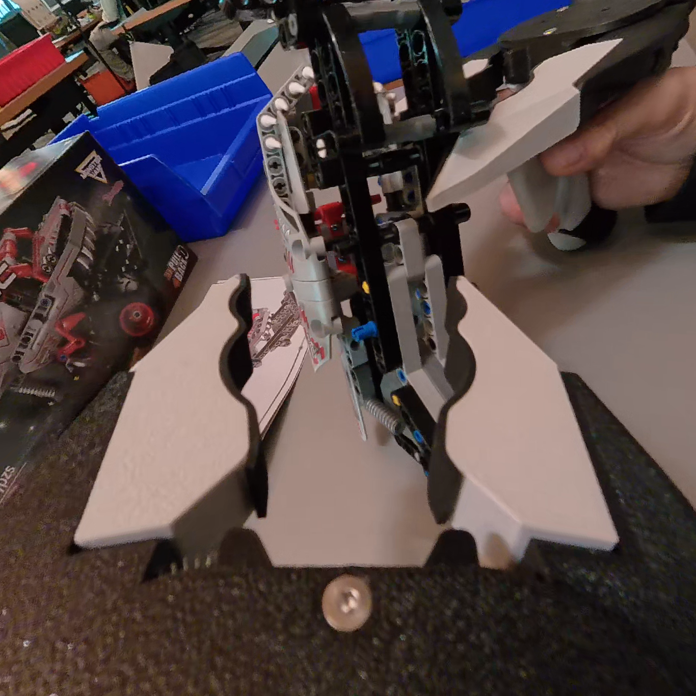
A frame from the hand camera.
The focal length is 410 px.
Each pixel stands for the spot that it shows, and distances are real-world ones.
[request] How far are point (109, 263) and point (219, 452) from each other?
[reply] 30.8 centimeters.
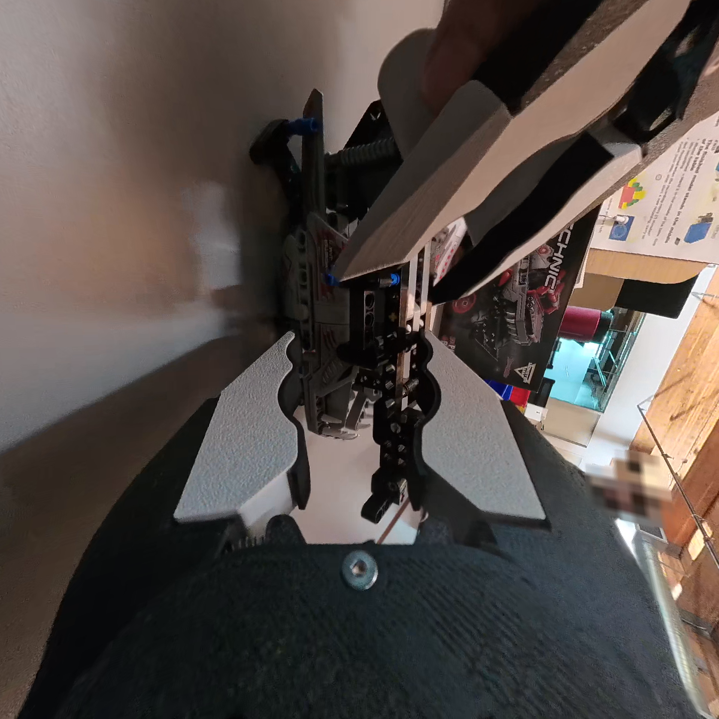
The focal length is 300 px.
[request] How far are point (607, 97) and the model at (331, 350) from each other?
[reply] 11.8 centimeters.
